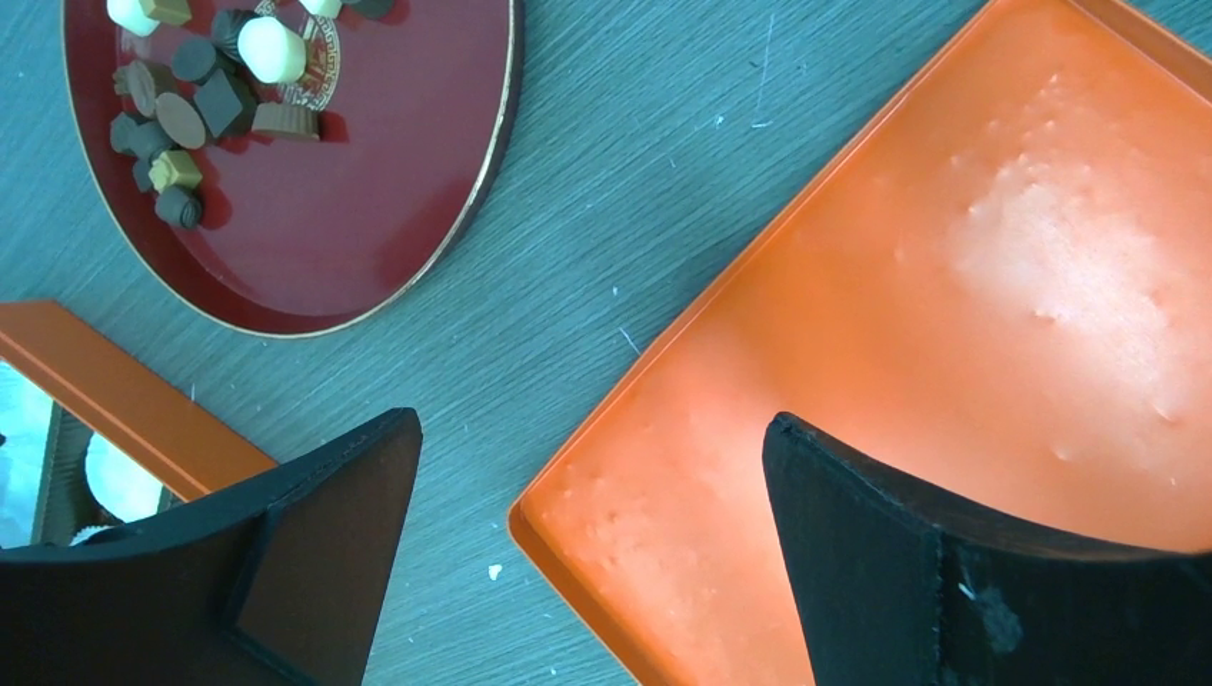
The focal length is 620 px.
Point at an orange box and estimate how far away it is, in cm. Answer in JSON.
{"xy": [956, 307], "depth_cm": 24.1}
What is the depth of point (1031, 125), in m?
0.224
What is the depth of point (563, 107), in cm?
28.6
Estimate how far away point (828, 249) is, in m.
0.254
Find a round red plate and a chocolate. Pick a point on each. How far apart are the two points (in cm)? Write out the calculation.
Round red plate: pixel (339, 213), depth ≈ 33.8 cm
Chocolate: pixel (283, 120), depth ≈ 31.3 cm
Difference in the image plane ≈ 4.6 cm
Depth difference = 33.8 − 31.3 = 2.5 cm
Distance = √(difference in the image plane² + depth difference²) = √(4.6² + 2.5²) = 5.2 cm
